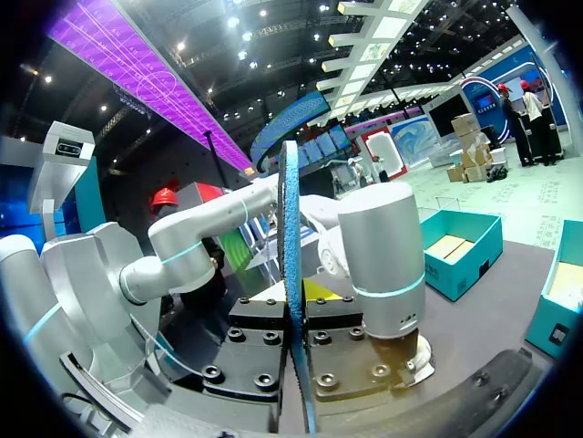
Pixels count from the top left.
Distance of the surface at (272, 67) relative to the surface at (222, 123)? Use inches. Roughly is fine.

127

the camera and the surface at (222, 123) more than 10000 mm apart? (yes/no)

no

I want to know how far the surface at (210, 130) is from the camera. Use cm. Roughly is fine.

719

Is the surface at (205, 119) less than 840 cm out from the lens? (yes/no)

yes

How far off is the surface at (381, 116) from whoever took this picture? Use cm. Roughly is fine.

796

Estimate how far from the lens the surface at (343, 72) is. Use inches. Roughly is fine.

252

